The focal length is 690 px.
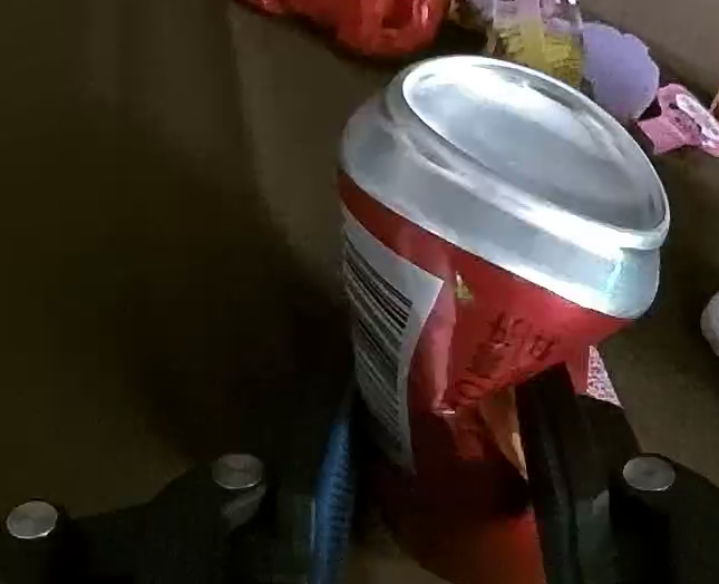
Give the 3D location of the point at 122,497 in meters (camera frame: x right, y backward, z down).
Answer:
(-0.059, -0.158, 0.052)

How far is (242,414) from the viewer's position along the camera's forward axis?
18.0 cm

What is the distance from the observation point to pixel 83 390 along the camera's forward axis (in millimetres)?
170

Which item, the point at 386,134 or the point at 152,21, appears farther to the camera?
the point at 152,21

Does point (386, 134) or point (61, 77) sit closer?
point (386, 134)

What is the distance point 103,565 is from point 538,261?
0.220 feet

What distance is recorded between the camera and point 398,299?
3.78 inches

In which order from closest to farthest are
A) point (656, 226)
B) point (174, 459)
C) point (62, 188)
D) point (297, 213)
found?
point (656, 226) < point (174, 459) < point (62, 188) < point (297, 213)

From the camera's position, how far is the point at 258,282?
205 millimetres

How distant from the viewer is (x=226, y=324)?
0.194 m

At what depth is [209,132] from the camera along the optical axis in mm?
234

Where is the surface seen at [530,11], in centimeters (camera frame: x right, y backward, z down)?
(6.7, -24.8, -11.0)

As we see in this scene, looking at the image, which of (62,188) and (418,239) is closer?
(418,239)

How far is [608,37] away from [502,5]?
0.088 meters

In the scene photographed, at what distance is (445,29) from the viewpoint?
0.282 m

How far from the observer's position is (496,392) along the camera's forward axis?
97 millimetres

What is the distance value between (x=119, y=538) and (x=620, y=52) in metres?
0.313

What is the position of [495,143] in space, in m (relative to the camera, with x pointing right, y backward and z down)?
(0.020, -0.096, -0.021)

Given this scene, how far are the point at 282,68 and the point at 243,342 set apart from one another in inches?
4.98

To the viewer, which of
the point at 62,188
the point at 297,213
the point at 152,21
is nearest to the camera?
the point at 62,188

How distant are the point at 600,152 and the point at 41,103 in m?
0.193

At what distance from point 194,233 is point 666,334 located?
17.5 centimetres

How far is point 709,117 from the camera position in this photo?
0.322 meters
